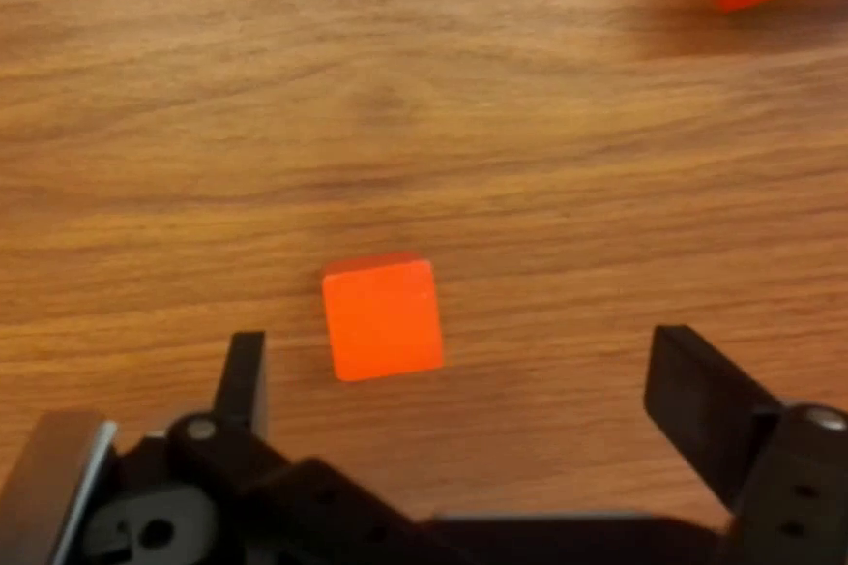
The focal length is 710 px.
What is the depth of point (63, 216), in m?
0.21
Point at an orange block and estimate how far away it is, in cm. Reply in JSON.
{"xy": [382, 312], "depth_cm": 19.1}
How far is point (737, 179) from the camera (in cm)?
21.2
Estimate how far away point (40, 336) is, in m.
0.22
